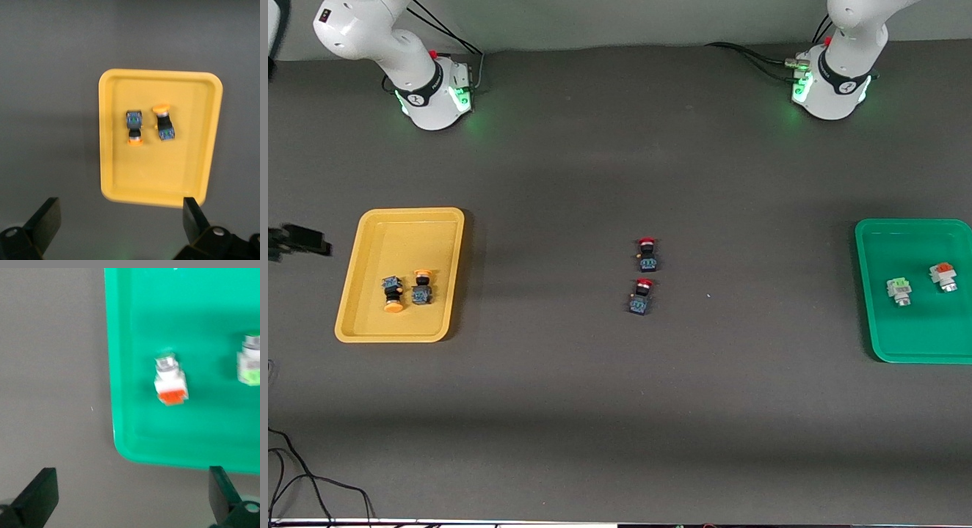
Prompt: Tell me the sideways offset of the green tray located at <112, 355> relative to the end effector. (in centimeters) Use a full sentence.
Response: To line the gripper up with the green tray located at <112, 355>, it needs to move 4 centimetres left.

Prompt: Tell me how much farther the gripper must advance to line up with the green tray located at <112, 355>. (in centimeters) Use a full sentence.
Response: For the fingertips to be even with the green tray located at <112, 355>, the arm must advance 17 centimetres.

